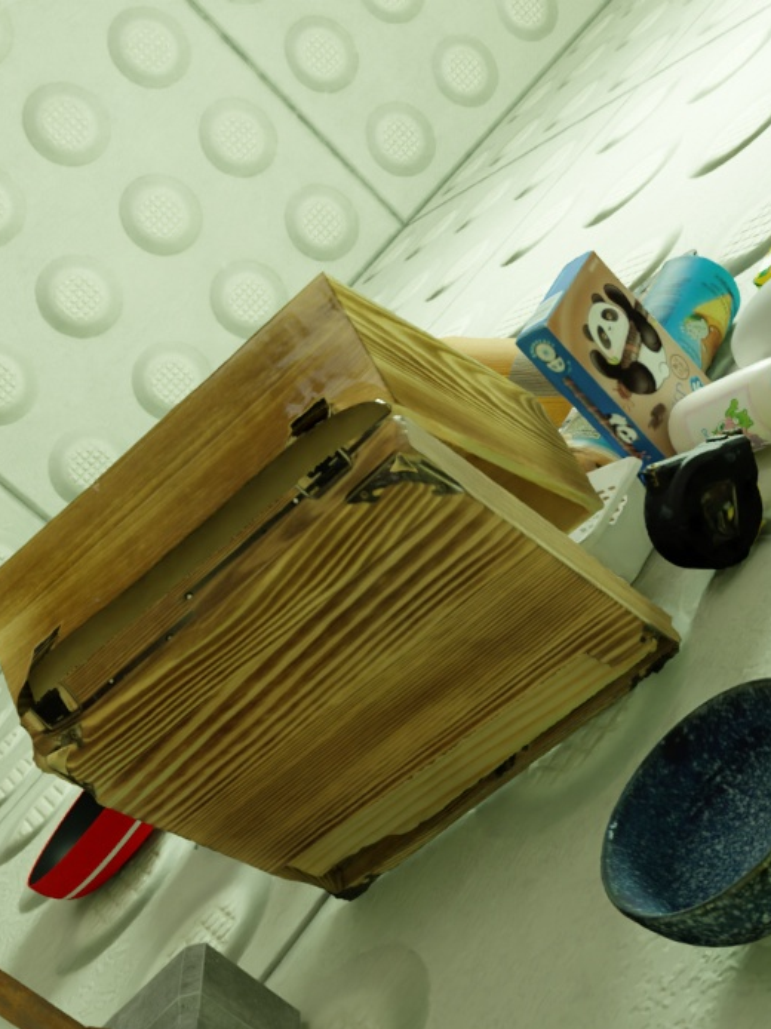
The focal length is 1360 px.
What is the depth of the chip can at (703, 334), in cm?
100.1
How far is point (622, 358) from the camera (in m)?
0.889
